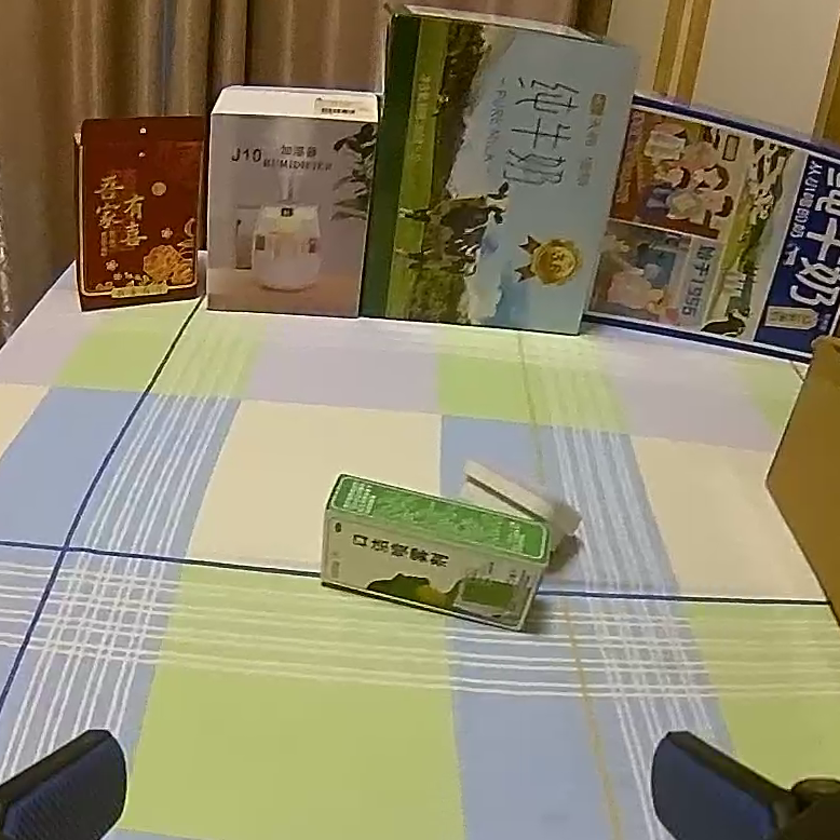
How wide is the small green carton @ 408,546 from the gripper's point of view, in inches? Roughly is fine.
2 in
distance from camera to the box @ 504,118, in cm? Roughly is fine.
57 cm
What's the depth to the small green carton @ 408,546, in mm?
408 mm
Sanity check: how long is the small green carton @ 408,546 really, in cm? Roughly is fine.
11 cm
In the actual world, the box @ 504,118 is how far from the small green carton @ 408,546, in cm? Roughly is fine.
38 cm
